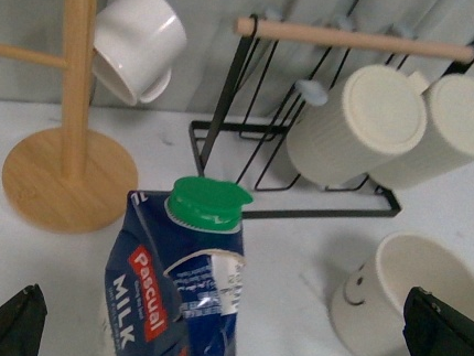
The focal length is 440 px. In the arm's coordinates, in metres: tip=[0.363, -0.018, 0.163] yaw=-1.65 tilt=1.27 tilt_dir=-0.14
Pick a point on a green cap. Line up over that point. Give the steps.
Green cap: at (209, 204)
Going straight down, the gripper lands: below the picture
Error right in the picture ≈ 0.014 m
Error up in the picture ≈ 0.065 m
Picture right, in the arm's axes = (cos(yaw), sin(yaw)) = (cos(-1.65), sin(-1.65)) = (-0.079, -0.997)
Picture up, in the arm's axes = (-sin(yaw), cos(yaw)) = (0.997, -0.079)
Move = error right × picture right + error up × picture up = 0.014 × (-0.079, -0.997) + 0.065 × (0.997, -0.079) = (0.064, -0.019) m
Goal = tip + move = (0.363, -0.018) + (0.064, -0.019) = (0.427, -0.037) m
Length of the move = √(0.064² + (-0.019)²) = 0.067 m
Lined up before moving (within 0.02 m)? 0.067 ≥ 0.02, so no
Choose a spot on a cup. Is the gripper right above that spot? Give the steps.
Cup: at (140, 35)
Going straight down, the gripper lands: below the picture
Error right in the picture ≈ -0.020 m
Error up in the picture ≈ 0.257 m
Picture right, in the arm's axes = (cos(yaw), sin(yaw)) = (cos(-1.65), sin(-1.65)) = (-0.079, -0.997)
Picture up, in the arm's axes = (-sin(yaw), cos(yaw)) = (0.997, -0.079)
Move = error right × picture right + error up × picture up = -0.020 × (-0.079, -0.997) + 0.257 × (0.997, -0.079) = (0.258, 0.000) m
Goal = tip + move = (0.363, -0.018) + (0.258, 0.000) = (0.621, -0.018) m
Length of the move = √(0.258² + 0.000²) = 0.258 m
Lined up (within 0.02 m)? 0.258 ≥ 0.02, so no
